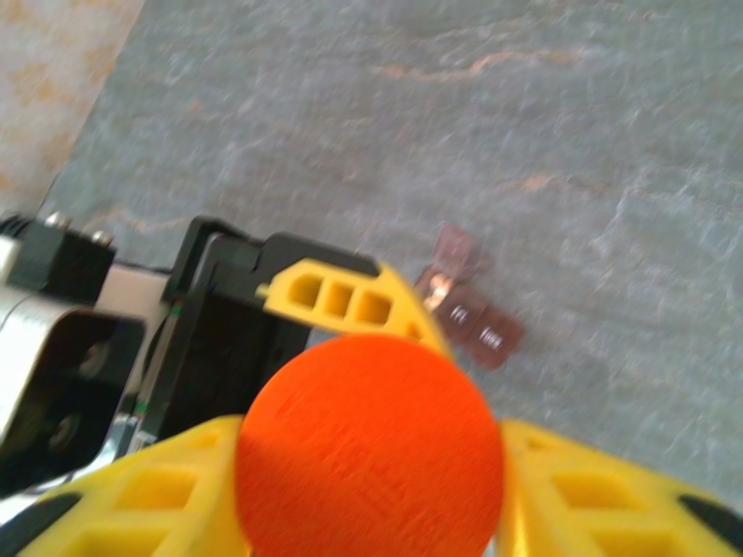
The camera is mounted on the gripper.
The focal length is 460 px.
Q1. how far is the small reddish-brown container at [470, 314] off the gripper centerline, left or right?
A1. Right: 67 mm

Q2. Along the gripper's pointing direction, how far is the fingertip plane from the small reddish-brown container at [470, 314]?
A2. 212 mm

